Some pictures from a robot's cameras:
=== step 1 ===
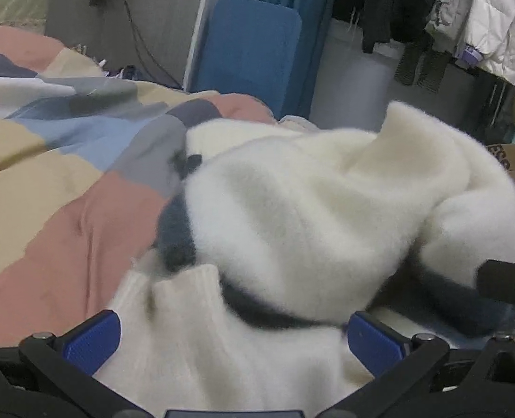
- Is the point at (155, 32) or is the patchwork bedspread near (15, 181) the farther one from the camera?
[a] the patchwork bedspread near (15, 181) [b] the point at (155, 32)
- [b] the point at (155, 32)
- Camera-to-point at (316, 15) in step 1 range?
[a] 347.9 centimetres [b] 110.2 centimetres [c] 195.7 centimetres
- [c] 195.7 centimetres
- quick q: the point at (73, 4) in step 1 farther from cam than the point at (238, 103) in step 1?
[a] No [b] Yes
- [b] Yes
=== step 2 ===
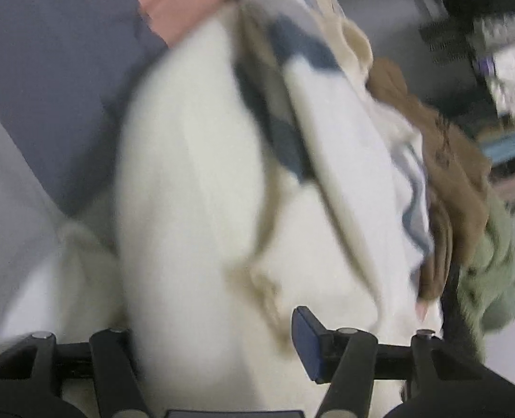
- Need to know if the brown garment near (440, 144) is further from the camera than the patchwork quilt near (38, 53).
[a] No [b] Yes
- [b] Yes
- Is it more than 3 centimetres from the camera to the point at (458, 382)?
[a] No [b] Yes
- [b] Yes
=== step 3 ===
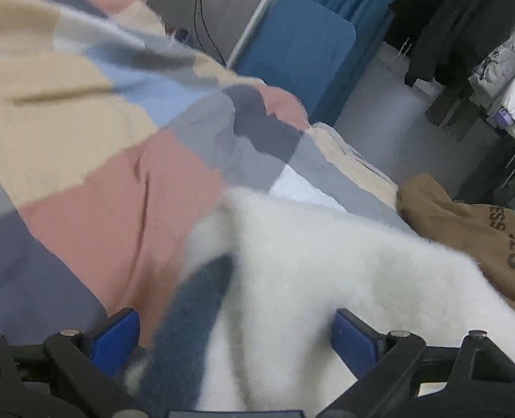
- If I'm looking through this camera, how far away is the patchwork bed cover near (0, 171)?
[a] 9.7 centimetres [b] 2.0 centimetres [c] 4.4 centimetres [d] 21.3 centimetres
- [d] 21.3 centimetres
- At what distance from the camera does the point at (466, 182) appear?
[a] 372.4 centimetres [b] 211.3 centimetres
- [b] 211.3 centimetres
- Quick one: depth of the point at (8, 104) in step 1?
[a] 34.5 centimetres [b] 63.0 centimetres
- [a] 34.5 centimetres
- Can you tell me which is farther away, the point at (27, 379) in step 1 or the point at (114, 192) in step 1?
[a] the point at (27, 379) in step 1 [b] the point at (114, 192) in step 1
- [b] the point at (114, 192) in step 1
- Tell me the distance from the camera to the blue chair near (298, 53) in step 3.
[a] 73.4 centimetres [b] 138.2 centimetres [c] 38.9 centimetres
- [b] 138.2 centimetres
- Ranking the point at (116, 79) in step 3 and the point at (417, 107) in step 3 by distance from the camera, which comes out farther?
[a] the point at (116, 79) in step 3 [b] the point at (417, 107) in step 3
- [b] the point at (417, 107) in step 3
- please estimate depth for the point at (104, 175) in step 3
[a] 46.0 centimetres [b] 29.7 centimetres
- [b] 29.7 centimetres
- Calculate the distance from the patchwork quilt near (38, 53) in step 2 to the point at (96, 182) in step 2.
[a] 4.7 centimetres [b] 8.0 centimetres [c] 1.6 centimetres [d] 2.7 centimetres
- [b] 8.0 centimetres
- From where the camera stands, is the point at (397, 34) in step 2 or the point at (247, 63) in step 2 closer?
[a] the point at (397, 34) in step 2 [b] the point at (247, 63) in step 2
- [b] the point at (247, 63) in step 2
